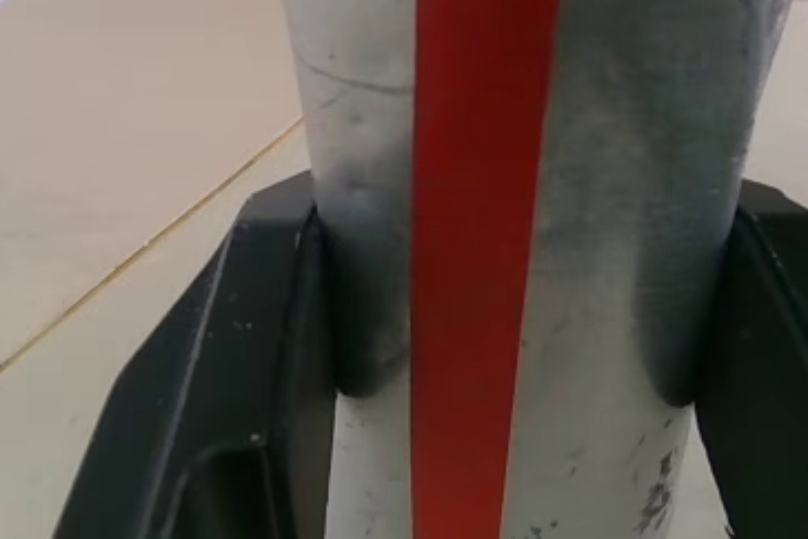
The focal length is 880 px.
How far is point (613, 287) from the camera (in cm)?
7.1
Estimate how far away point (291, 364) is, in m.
0.064
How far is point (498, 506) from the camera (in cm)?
8.4
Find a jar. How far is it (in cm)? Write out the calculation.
Location: (529, 253)
Edge pixels: (308, 132), (764, 77)
Apparent span = √((764 − 308)² + (132 − 77)²) = 459 px
Real span ≈ 3.7 cm
Distance = focal length × real span / apparent span = 880 × 3.7 / 459 = 7.1 cm
